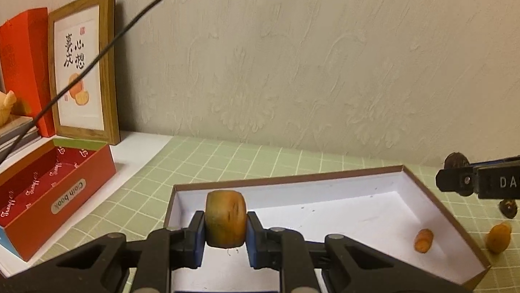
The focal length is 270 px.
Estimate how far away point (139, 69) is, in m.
0.564
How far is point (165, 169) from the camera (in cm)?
44.7
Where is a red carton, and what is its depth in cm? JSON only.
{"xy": [41, 185], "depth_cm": 42.4}
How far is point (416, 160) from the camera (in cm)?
43.4
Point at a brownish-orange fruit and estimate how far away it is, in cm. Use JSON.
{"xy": [225, 211], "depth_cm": 13.8}
